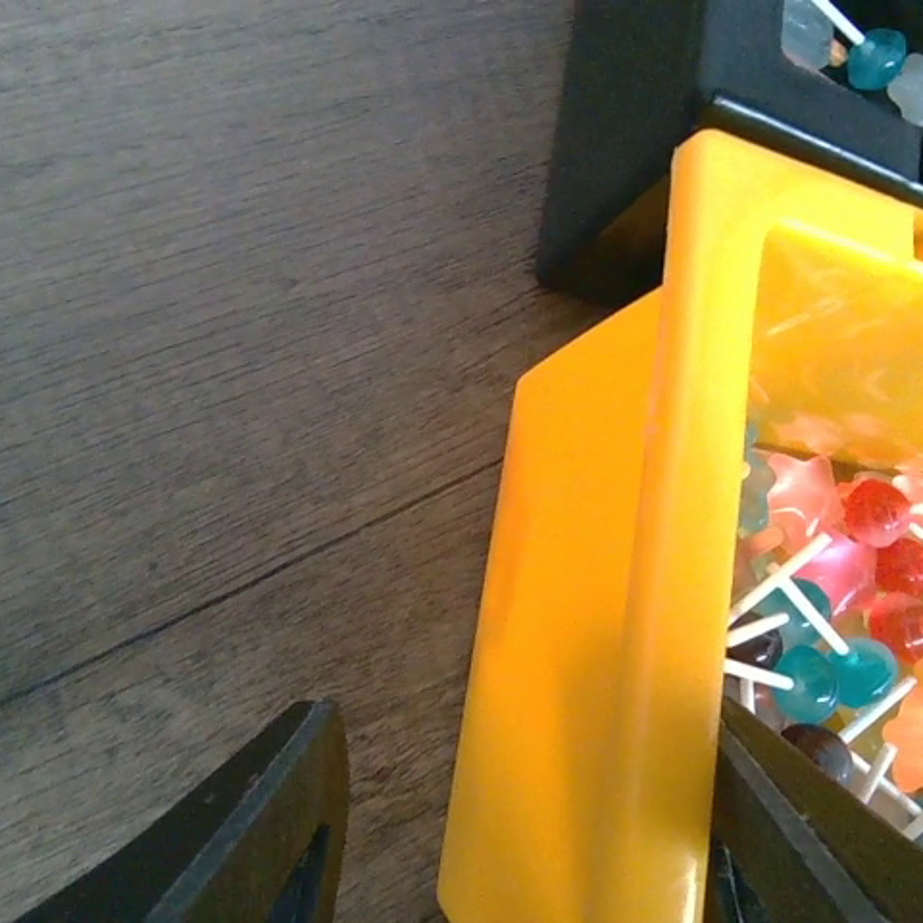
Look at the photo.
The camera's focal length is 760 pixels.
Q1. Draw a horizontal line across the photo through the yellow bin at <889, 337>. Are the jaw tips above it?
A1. no

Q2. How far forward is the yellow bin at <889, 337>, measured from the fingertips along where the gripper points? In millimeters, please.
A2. 34 millimeters

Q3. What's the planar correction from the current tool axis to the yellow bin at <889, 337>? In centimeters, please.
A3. 5.4 centimeters to the right and 4.3 centimeters up

